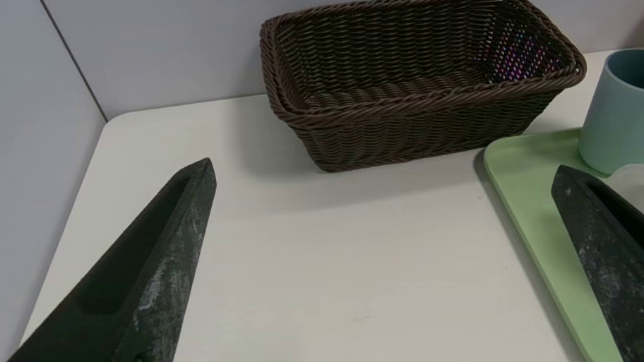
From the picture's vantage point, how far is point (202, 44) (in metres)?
0.544

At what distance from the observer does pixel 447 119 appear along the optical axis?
425 mm

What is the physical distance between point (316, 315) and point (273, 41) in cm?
28.2

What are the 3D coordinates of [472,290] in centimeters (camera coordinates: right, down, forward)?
(12.3, 8.9, 36.2)

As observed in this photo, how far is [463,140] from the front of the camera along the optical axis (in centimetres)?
46.3

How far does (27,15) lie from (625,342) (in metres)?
0.550

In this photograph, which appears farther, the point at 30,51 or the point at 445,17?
the point at 445,17

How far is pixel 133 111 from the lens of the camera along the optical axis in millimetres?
600

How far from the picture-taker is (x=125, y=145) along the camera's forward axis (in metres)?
0.552

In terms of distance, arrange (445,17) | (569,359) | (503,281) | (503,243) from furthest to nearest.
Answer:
1. (445,17)
2. (503,243)
3. (503,281)
4. (569,359)

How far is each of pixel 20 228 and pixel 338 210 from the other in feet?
0.919

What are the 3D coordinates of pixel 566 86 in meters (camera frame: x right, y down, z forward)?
(0.219, -0.085, 0.395)

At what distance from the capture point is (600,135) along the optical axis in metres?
0.410

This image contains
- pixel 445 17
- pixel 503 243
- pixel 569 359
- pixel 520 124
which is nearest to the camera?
pixel 569 359

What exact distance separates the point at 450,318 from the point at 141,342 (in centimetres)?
31.0

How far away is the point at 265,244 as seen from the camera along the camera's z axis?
42.0 cm

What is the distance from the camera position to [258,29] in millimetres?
538

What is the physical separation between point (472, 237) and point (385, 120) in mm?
130

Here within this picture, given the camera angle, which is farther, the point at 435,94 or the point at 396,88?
the point at 396,88

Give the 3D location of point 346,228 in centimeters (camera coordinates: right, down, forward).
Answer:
(2.3, 4.5, 42.3)

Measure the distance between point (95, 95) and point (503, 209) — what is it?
49.5cm

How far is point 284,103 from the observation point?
1.335 feet

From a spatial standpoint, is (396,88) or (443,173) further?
(396,88)
